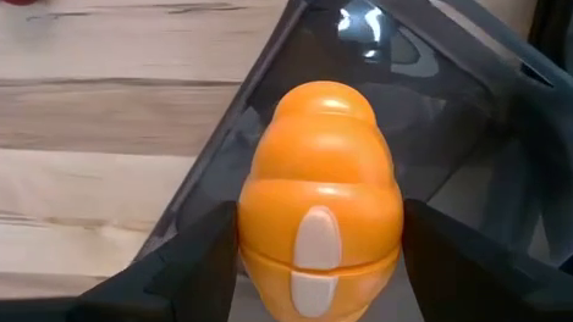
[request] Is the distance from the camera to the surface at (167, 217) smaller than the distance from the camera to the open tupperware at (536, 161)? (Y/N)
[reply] N
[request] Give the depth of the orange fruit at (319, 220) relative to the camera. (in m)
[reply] 0.088 m
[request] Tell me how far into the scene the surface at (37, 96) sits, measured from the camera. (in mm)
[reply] 213 mm
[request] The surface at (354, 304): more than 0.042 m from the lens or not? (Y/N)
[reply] Y
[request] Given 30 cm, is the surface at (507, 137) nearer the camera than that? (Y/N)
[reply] Y
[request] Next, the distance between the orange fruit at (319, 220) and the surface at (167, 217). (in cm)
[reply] 17.5 cm
